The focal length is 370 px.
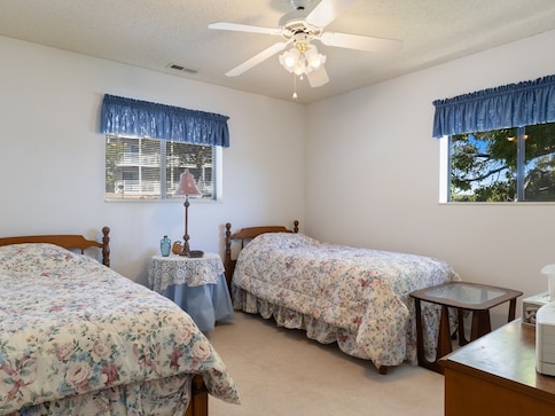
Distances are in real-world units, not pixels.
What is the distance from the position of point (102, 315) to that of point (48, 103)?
8.01 feet

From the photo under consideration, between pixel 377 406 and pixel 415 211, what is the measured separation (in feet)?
6.92

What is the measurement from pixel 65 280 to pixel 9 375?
3.97ft

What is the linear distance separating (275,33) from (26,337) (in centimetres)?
204

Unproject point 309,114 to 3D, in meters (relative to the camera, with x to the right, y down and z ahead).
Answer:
(0.42, -1.27, 5.01)

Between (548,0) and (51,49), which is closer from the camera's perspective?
(548,0)

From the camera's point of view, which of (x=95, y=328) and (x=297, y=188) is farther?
(x=297, y=188)

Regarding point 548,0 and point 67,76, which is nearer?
point 548,0

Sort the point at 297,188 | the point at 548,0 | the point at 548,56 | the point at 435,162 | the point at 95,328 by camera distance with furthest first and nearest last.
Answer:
the point at 297,188 → the point at 435,162 → the point at 548,56 → the point at 548,0 → the point at 95,328

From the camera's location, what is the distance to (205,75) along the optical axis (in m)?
3.89

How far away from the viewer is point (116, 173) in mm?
3642

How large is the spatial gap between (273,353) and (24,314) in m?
1.90

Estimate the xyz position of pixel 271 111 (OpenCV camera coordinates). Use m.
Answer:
(-0.08, -1.22, 4.71)

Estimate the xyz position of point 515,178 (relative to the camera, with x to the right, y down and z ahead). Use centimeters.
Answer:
(206, -26, 324)

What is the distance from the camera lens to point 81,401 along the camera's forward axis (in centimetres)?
148

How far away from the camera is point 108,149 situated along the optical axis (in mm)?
3580

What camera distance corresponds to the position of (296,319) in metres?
3.43

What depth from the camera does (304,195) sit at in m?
5.05

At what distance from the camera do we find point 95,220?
3444mm

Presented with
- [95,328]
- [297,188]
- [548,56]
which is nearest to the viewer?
[95,328]

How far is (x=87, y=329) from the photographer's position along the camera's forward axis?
4.96 ft

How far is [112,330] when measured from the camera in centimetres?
156

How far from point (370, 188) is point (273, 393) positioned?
2.57m
